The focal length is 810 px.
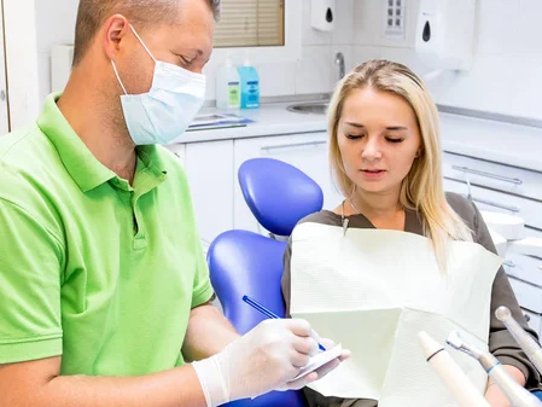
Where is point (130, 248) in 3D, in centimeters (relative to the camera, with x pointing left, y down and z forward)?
(22, 7, 127)

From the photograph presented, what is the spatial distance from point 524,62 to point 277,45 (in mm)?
1219

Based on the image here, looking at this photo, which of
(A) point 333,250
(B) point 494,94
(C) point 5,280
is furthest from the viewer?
(B) point 494,94

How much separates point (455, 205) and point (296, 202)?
36 cm

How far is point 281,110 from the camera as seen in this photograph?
381cm

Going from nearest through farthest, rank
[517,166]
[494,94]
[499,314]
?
[499,314] → [517,166] → [494,94]

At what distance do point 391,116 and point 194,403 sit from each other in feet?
2.64

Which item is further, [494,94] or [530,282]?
[494,94]

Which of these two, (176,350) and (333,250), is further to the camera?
(333,250)

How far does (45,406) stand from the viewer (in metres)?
1.06

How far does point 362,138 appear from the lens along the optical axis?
1732 millimetres

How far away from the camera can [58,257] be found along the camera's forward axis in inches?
44.3

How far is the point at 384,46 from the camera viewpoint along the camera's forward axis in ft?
13.4

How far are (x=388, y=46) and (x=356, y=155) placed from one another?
2463 mm

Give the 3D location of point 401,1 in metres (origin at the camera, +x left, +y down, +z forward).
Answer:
(-0.63, -0.97, 3.91)

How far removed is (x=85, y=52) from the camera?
1.22 m

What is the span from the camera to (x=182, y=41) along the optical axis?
123 centimetres

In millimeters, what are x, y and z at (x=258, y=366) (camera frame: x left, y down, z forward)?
(17, 235, 1171)

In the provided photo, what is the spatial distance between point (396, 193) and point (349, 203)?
0.10 metres

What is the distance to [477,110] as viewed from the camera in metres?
3.62

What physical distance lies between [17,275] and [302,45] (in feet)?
10.4

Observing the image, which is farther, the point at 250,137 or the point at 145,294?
the point at 250,137

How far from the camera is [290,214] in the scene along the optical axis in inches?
73.2
